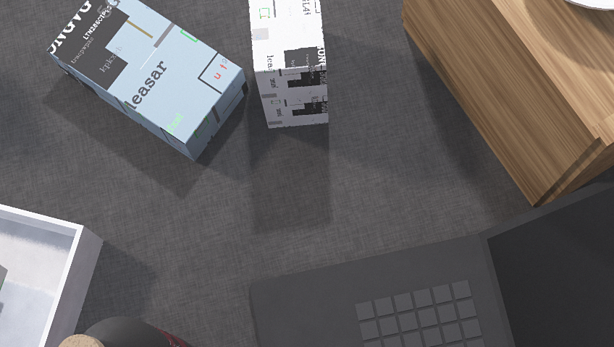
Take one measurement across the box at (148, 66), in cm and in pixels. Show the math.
Real size ~ 18.0 cm
Edges: (74, 16), (225, 119)
Size in pixels = sqrt((225 - 74)**2 + (119 - 16)**2) = 183 px
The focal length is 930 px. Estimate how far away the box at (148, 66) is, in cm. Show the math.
Distance = focal length * real size / size in pixels = 930 * 18.0 / 183 = 91.5 cm
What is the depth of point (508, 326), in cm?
87.6
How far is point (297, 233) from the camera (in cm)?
92.4
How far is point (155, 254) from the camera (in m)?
0.92
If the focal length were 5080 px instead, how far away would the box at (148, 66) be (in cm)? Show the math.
Distance = focal length * real size / size in pixels = 5080 * 18.0 / 183 = 499.7 cm
